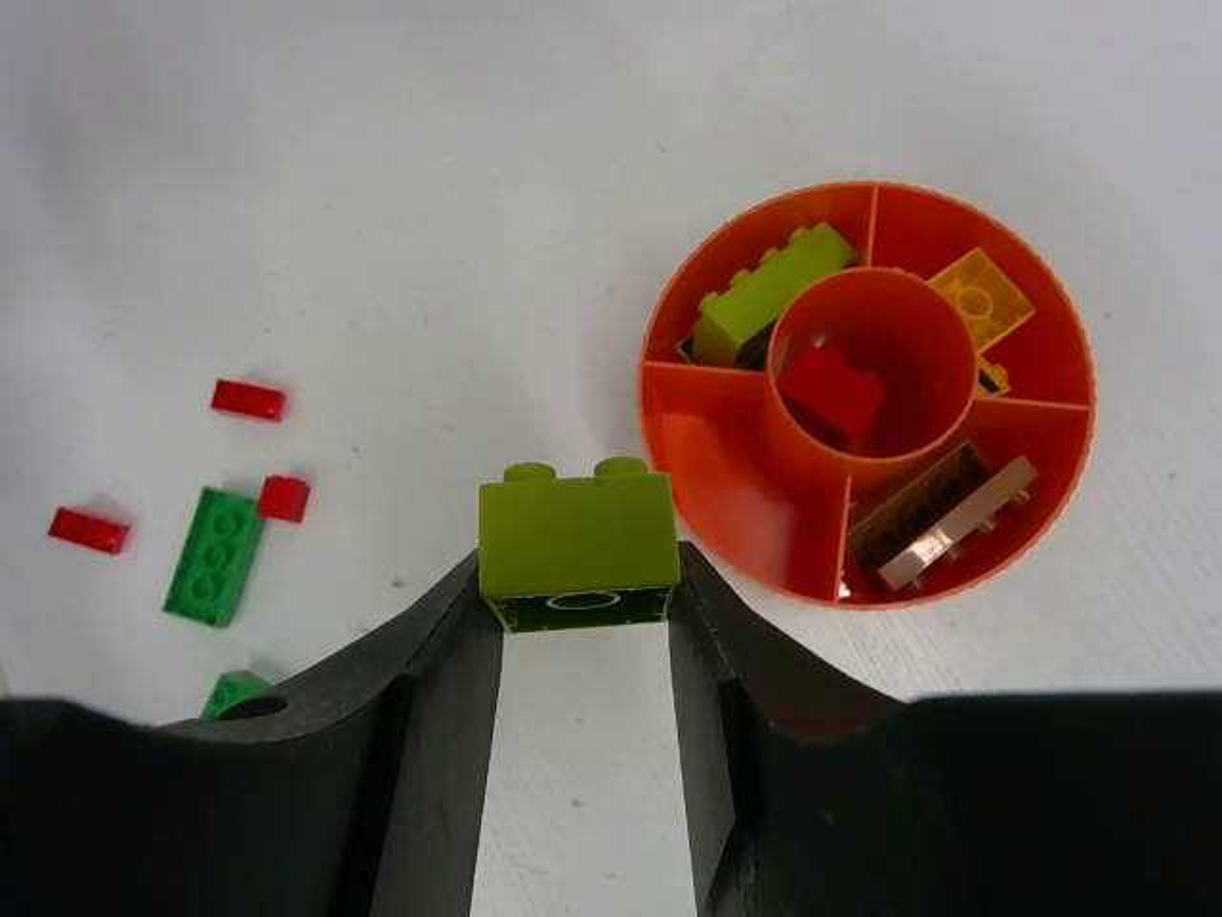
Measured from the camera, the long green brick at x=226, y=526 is 14.6 inches away.
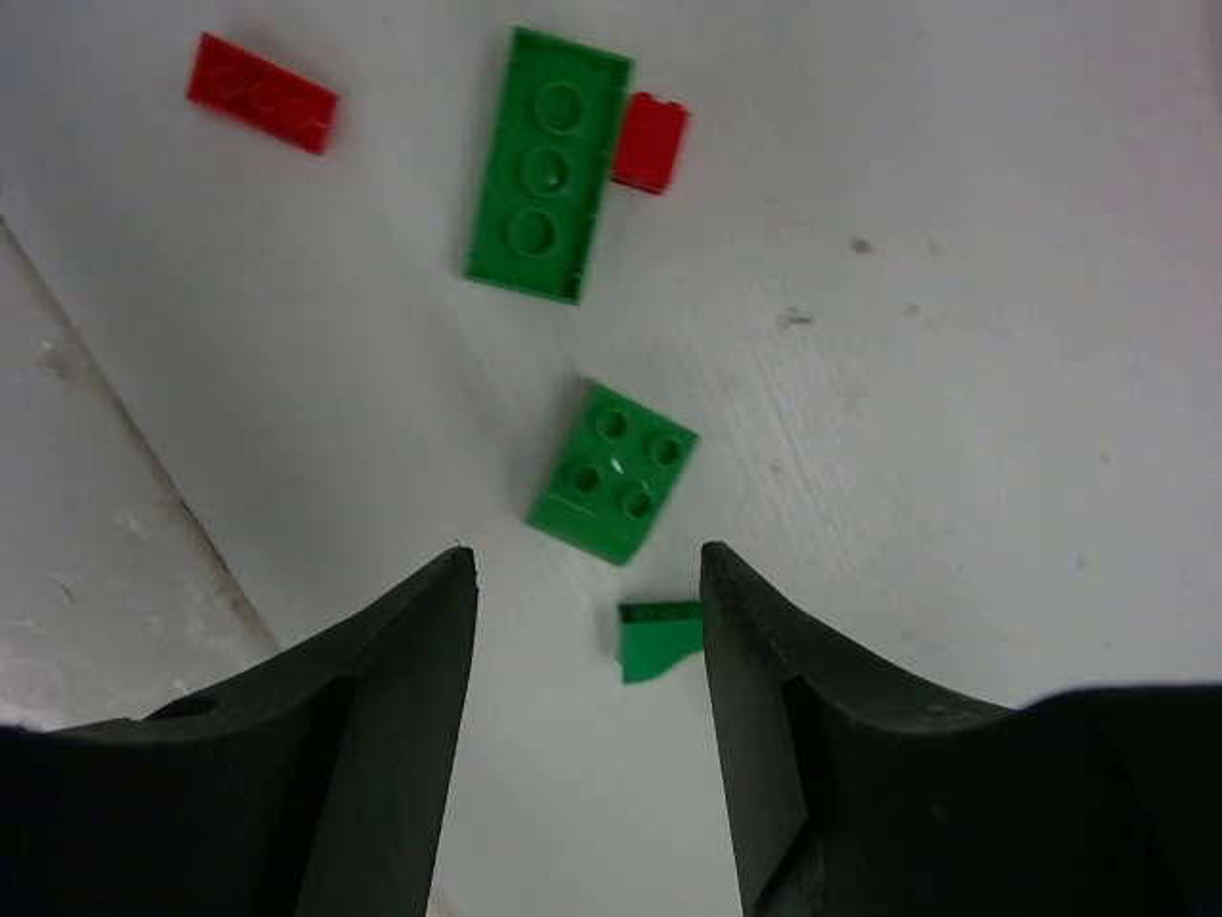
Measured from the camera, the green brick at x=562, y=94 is 7.6 inches away.
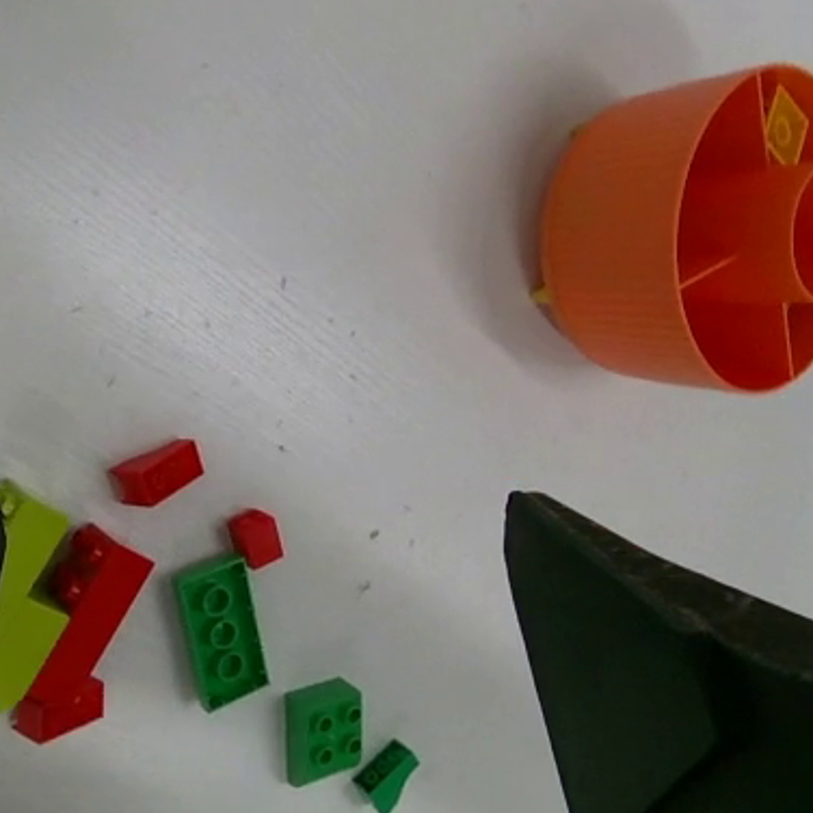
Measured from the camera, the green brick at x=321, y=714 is 15.3 inches away.
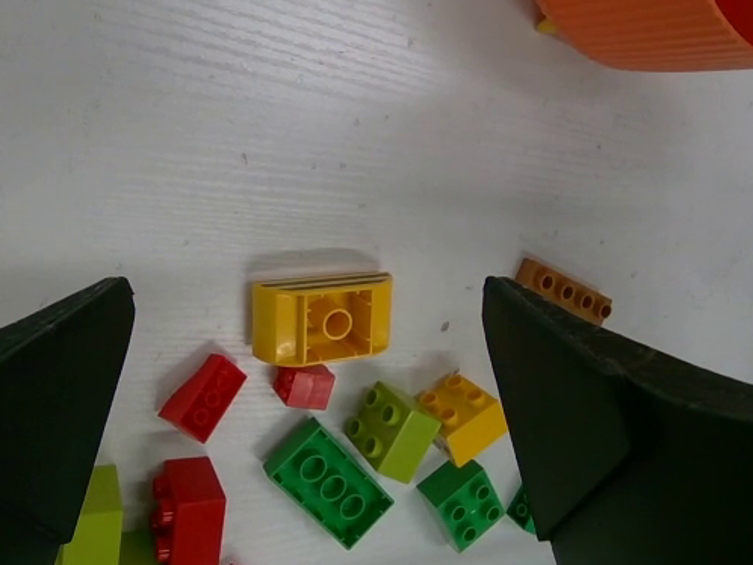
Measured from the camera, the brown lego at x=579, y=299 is 12.2 inches away.
